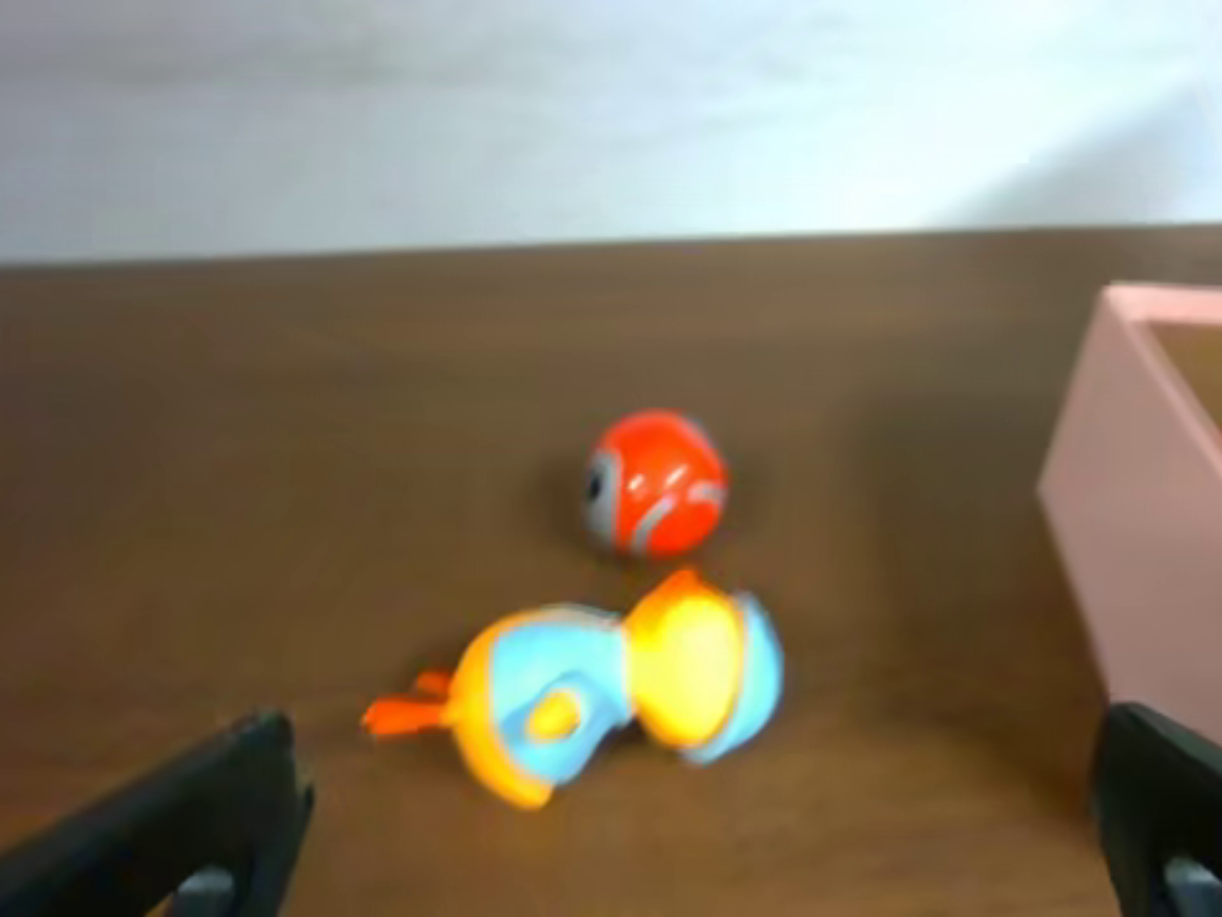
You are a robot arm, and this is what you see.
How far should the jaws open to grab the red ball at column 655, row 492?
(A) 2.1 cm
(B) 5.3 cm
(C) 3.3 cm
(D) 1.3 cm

(B)

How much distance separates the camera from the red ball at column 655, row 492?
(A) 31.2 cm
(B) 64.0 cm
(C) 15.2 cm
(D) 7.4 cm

(A)

